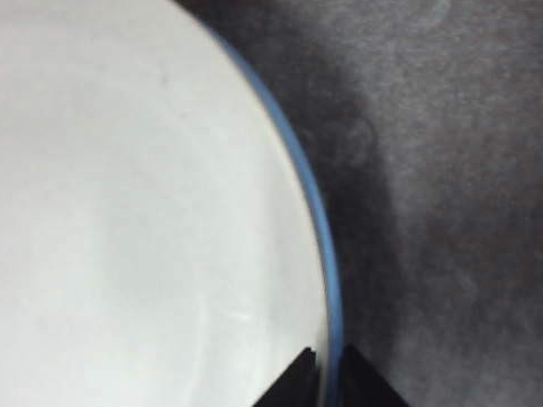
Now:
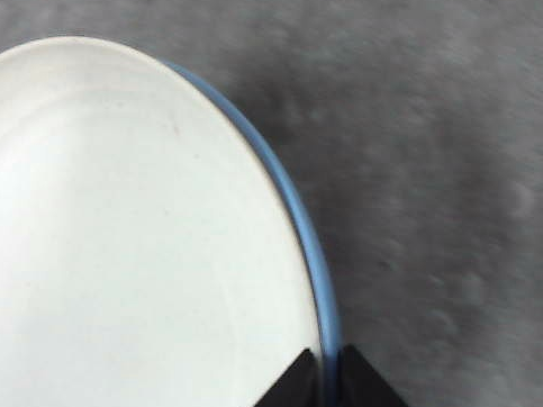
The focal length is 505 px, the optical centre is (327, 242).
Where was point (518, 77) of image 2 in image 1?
out of view
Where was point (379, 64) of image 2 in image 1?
out of view
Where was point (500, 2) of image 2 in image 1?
out of view
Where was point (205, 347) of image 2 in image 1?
out of view
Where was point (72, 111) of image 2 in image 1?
out of view
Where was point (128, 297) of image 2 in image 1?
out of view
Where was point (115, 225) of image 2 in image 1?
out of view
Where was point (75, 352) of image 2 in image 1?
out of view
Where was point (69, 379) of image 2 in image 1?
out of view
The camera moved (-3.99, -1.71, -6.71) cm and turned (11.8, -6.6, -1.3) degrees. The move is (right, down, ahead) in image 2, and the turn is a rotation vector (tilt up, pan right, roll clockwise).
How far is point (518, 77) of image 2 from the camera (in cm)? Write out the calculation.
Same point in image 1: out of view, so can't triangulate
Depth by eye ≈ 22.9 cm
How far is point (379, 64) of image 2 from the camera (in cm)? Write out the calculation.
Same point in image 1: out of view, so can't triangulate
Depth by eye ≈ 25.8 cm
